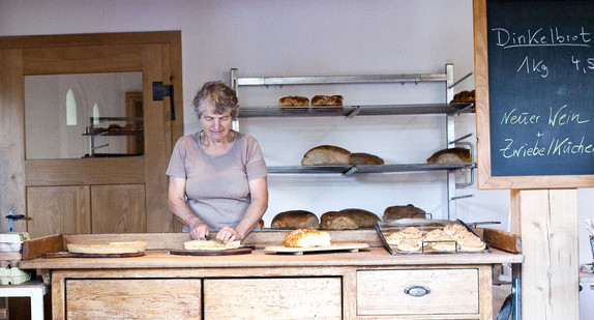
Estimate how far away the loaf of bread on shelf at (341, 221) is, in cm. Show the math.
Endpoints: (319, 223), (357, 223)
Real span ≈ 23.1 cm
Span in pixels = 357 - 319 = 38 px
Focal length ≈ 650 px
Depth = focal length * real span / span in pixels = 650 * 23.1 / 38 = 395.1 cm
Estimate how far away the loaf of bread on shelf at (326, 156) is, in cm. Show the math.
Endpoints: (303, 155), (350, 155)
Real span ≈ 29.1 cm
Span in pixels = 350 - 303 = 47 px
Depth = focal length * real span / span in pixels = 650 * 29.1 / 47 = 402.4 cm
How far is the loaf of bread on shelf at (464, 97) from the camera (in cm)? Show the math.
Endpoints: (450, 101), (475, 100)
Real span ≈ 14.9 cm
Span in pixels = sqrt((475 - 450)^2 + (101 - 100)^2) = 25 px
Depth = focal length * real span / span in pixels = 650 * 14.9 / 25 = 387.4 cm
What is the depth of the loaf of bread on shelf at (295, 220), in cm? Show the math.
Endpoints: (271, 222), (319, 220)
Real span ≈ 29.4 cm
Span in pixels = sqrt((319 - 271)^2 + (222 - 220)^2) = 48 px
Depth = focal length * real span / span in pixels = 650 * 29.4 / 48 = 398.1 cm
